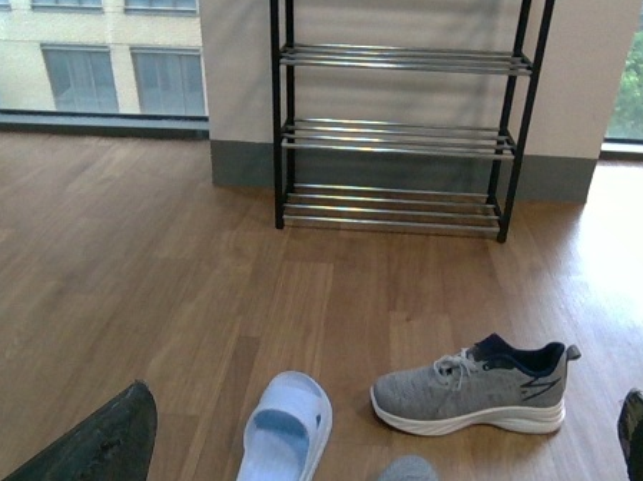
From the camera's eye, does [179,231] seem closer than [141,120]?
Yes

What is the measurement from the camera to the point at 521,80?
131.2 centimetres

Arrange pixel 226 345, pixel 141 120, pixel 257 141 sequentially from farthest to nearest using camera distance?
pixel 141 120, pixel 257 141, pixel 226 345

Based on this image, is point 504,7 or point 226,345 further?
point 504,7

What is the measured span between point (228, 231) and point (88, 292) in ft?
1.073

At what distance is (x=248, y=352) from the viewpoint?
86.8cm

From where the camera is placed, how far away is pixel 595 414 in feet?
2.479

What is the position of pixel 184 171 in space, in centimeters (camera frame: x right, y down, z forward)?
(-36.7, -18.3, 155.0)

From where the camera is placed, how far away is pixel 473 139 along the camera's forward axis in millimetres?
1372

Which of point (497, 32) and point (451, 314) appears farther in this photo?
point (497, 32)

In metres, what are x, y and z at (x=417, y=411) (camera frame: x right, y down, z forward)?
(0.124, 0.222, 0.724)

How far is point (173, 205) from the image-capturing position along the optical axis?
4.439 feet

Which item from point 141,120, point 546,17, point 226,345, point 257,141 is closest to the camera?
point 226,345

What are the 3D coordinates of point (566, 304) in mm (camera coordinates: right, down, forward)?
(428, 111, 983)

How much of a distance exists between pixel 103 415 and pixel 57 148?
1812mm

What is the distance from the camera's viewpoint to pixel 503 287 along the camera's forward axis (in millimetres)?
1031

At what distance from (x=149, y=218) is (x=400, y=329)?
0.666 m

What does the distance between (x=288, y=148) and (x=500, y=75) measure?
511mm

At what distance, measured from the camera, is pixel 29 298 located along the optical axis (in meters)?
1.008

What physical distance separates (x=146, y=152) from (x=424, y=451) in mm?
1278

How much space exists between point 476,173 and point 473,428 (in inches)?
32.34

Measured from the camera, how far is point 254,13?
1.279 meters

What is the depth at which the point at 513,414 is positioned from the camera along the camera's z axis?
723mm
